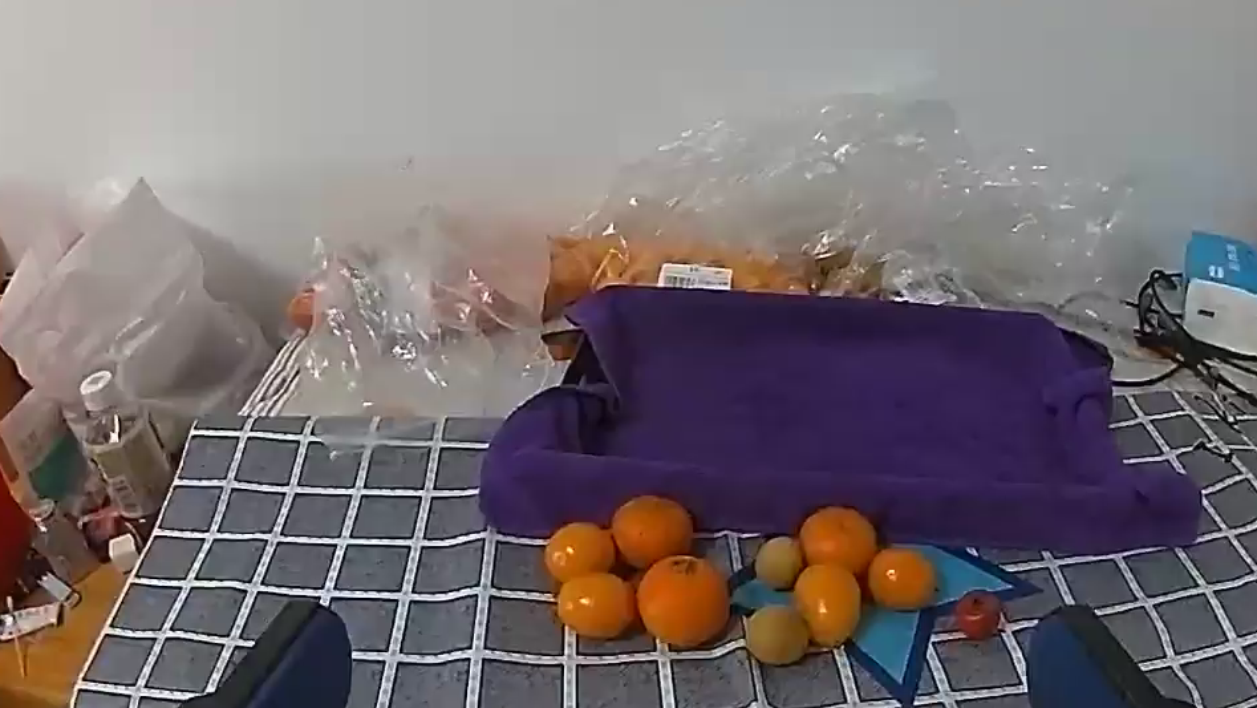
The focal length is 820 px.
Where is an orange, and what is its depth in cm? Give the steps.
Location: (685, 607)
Edge pixels: (683, 555), (683, 648)
Size in pixels = 648 - 555 = 93 px
Physical size ≈ 4.2 cm
Distance = focal length * physical size / size in pixels = 820 * 4.2 / 93 = 37.0 cm
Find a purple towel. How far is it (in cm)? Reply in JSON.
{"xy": [951, 421], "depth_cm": 50.6}
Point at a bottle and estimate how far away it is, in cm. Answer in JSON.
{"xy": [117, 435], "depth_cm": 49.6}
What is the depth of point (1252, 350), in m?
0.583
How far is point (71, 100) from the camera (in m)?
0.595
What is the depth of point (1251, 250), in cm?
64.6
